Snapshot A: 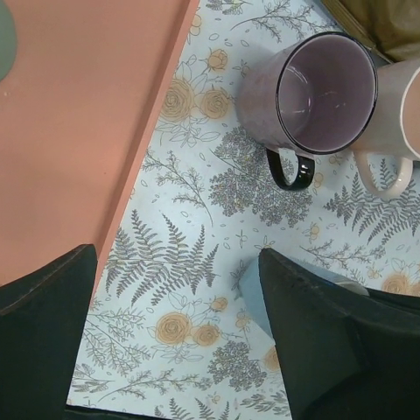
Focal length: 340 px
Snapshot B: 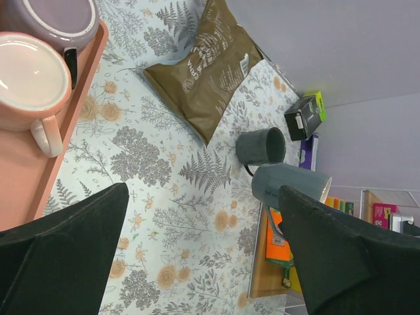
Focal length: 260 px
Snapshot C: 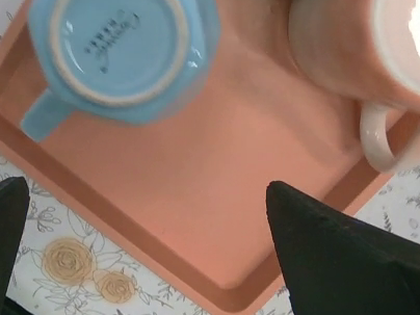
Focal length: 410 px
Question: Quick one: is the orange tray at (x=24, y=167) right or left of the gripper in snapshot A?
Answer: left

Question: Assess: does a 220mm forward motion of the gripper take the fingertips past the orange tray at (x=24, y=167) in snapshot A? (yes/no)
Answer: yes

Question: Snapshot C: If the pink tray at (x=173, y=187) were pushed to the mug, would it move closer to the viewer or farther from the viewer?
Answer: closer

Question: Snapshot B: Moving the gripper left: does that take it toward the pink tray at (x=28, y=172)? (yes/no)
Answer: yes

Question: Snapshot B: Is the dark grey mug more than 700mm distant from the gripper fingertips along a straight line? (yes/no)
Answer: no

